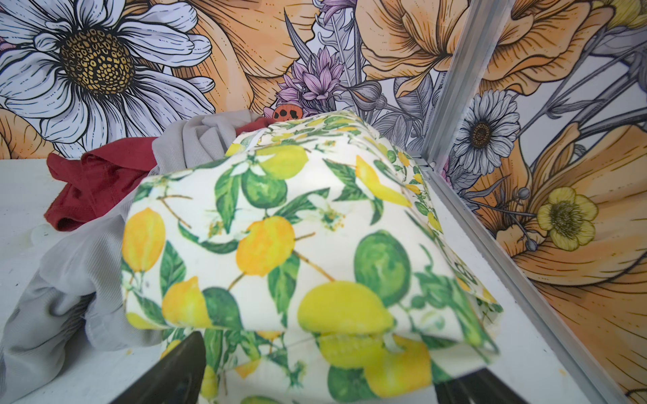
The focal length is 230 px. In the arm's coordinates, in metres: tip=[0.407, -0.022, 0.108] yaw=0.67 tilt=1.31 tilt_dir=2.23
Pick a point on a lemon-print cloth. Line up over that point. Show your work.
Lemon-print cloth: pixel (286, 250)
Spot straight below the gripper: (314, 342)
Error right in the picture ≈ -0.010 m
Error up in the picture ≈ 0.014 m
Picture right, in the arm's axes = (cos(yaw), sin(yaw)) = (cos(0.67), sin(0.67)) = (0.784, 0.621)
Picture up, in the arm's axes = (-sin(yaw), cos(yaw)) = (-0.621, 0.784)
Move = error right · picture right + error up · picture up = -0.010 · (0.784, 0.621) + 0.014 · (-0.621, 0.784) = (-0.017, 0.005) m
New position = tip + move = (0.407, -0.022) + (-0.017, 0.005) = (0.390, -0.017) m
Length of the move = √((-0.017)² + 0.005²) = 0.018 m
Already lined up (within 0.02 m)? 0.018 < 0.02, so yes
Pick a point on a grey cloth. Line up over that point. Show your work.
Grey cloth: pixel (72, 291)
Spot straight below the gripper: (314, 342)
Error right in the picture ≈ -0.146 m
Error up in the picture ≈ 0.038 m
Picture right, in the arm's axes = (cos(yaw), sin(yaw)) = (cos(0.67), sin(0.67)) = (0.784, 0.621)
Picture up, in the arm's axes = (-sin(yaw), cos(yaw)) = (-0.621, 0.784)
Move = error right · picture right + error up · picture up = -0.146 · (0.784, 0.621) + 0.038 · (-0.621, 0.784) = (-0.138, -0.061) m
New position = tip + move = (0.407, -0.022) + (-0.138, -0.061) = (0.269, -0.083) m
Length of the move = √((-0.138)² + (-0.061)²) = 0.151 m
Already lined up (within 0.02 m)? 0.151 ≥ 0.02, so no
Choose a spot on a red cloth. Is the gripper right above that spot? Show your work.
Red cloth: pixel (109, 171)
Spot straight below the gripper: (314, 342)
Error right in the picture ≈ -0.257 m
Error up in the picture ≈ 0.211 m
Picture right, in the arm's axes = (cos(yaw), sin(yaw)) = (cos(0.67), sin(0.67)) = (0.784, 0.621)
Picture up, in the arm's axes = (-sin(yaw), cos(yaw)) = (-0.621, 0.784)
Move = error right · picture right + error up · picture up = -0.257 · (0.784, 0.621) + 0.211 · (-0.621, 0.784) = (-0.333, 0.006) m
New position = tip + move = (0.407, -0.022) + (-0.333, 0.006) = (0.074, -0.016) m
Length of the move = √((-0.333)² + 0.006²) = 0.333 m
Lined up (within 0.02 m)? 0.333 ≥ 0.02, so no
